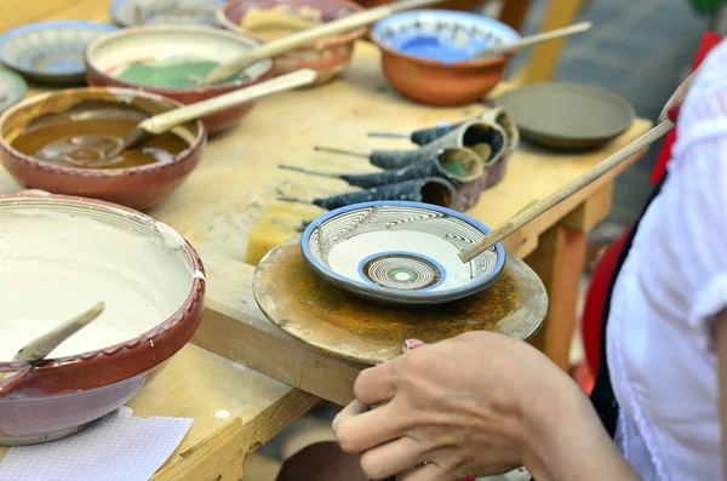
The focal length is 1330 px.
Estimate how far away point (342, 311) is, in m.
0.927
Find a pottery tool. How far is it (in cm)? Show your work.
Position in the image: (383, 322)
Endpoints: (259, 305), (543, 315)
Span in the image = sqrt((543 - 259)^2 + (315 - 305)^2) = 284 px
Actual span: about 19.8 cm
Depth = focal length * actual span / span in the image = 1330 * 19.8 / 284 = 92.7 cm
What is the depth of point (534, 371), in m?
0.807
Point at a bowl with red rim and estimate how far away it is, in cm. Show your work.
Position in the image: (175, 64)
Endpoints: (87, 52), (269, 76)
Span in the image = sqrt((269 - 87)^2 + (76 - 52)^2) = 184 px
Actual span: about 18.5 cm
Depth = focal length * actual span / span in the image = 1330 * 18.5 / 184 = 133.7 cm
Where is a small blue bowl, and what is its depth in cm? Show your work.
Position in the image: (400, 252)
Endpoints: (301, 242), (504, 264)
Span in the image = sqrt((504 - 301)^2 + (264 - 242)^2) = 204 px
Actual span: about 15.3 cm
Depth = focal length * actual span / span in the image = 1330 * 15.3 / 204 = 99.8 cm
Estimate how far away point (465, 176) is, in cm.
113.2
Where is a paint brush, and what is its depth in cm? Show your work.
Position in the image: (573, 187)
Endpoints: (462, 259), (680, 107)
Span in the image = sqrt((680 - 462)^2 + (259 - 107)^2) = 266 px
Actual span: about 18.0 cm
Depth = focal length * actual span / span in the image = 1330 * 18.0 / 266 = 90.0 cm
